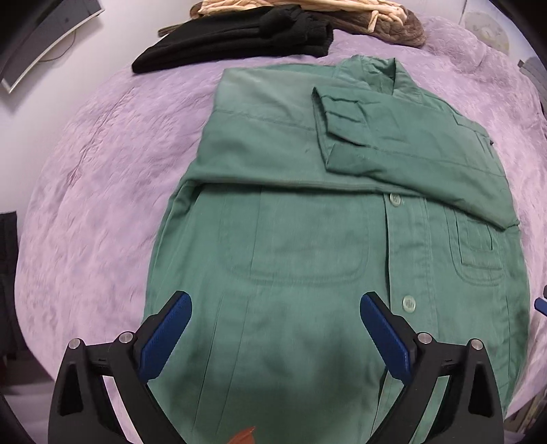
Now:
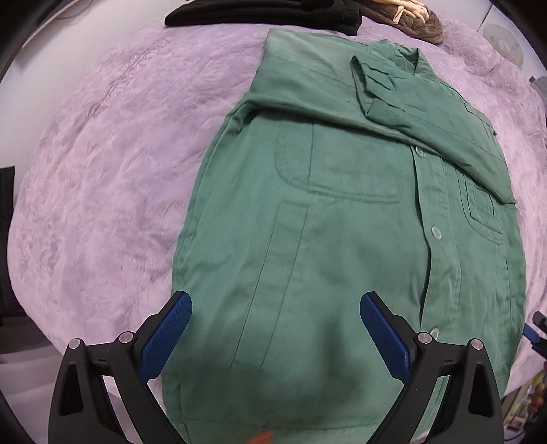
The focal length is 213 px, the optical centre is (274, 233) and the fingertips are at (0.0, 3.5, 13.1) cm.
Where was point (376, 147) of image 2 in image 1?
[335, 210]
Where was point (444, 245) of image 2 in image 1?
[419, 317]
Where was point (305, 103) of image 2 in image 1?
[249, 170]
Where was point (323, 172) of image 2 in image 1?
[268, 255]
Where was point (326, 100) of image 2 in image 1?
[276, 159]
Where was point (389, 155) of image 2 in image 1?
[352, 216]
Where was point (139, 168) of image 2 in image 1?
[107, 251]
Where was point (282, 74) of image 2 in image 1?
[226, 134]
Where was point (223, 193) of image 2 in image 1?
[169, 287]
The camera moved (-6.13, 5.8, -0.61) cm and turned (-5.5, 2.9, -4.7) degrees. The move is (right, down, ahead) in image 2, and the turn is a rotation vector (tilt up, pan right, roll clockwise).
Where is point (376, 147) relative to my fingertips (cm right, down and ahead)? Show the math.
Same point in image 1: (335, 210)
Lens distortion: too large to triangulate
Depth by eye ≈ 20.1 cm
Right of the camera ≈ 11.3 cm
Down from the camera ≈ -9.4 cm
Offset = (right, down, depth) - fingertips = (11.3, -9.4, 20.1) - (0.0, 3.5, 13.1) = (11.3, -12.9, 7.0) cm
Would the fingertips close on that exact spot? no
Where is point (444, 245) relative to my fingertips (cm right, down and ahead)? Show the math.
Same point in image 1: (419, 317)
Lens distortion: too large to triangulate
Depth by eye ≈ 16.9 cm
Right of the camera ≈ 17.8 cm
Down from the camera ≈ 1.3 cm
Offset = (right, down, depth) - fingertips = (17.8, 1.3, 16.9) - (0.0, 3.5, 13.1) = (17.8, -2.2, 3.8) cm
Would the fingertips close on that exact spot? no
